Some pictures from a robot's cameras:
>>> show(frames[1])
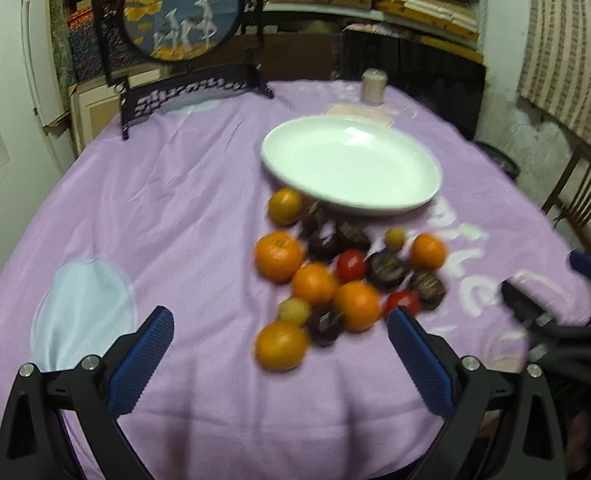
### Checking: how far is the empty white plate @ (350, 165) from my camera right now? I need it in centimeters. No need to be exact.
37 cm.

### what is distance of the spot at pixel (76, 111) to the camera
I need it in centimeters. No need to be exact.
95 cm.

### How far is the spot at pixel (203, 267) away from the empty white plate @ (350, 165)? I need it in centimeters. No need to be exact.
25 cm.

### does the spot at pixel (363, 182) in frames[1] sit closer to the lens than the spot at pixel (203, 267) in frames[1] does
No.

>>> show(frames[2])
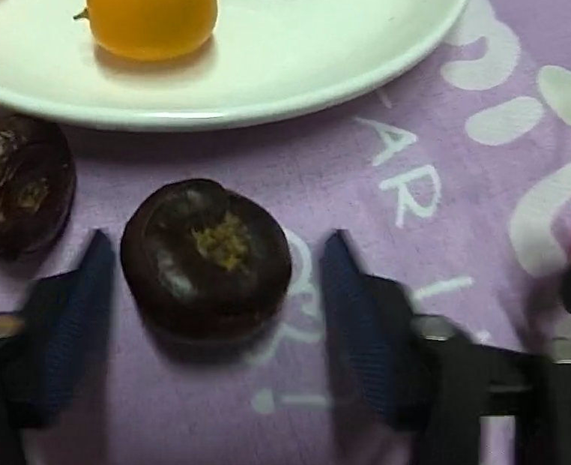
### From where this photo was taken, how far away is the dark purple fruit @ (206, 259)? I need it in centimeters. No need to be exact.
10 cm.

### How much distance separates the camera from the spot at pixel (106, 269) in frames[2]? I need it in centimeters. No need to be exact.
11 cm.

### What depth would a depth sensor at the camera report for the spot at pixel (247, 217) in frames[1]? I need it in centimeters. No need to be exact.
29 cm.

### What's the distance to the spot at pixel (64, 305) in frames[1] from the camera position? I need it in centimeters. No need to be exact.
18 cm.

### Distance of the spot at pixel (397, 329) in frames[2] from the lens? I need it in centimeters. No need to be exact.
9 cm.

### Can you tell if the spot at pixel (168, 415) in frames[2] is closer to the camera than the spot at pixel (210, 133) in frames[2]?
Yes.

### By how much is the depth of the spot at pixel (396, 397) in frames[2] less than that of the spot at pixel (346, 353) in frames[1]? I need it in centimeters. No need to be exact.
11 cm.

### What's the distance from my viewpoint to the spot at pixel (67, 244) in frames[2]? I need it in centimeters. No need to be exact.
12 cm.

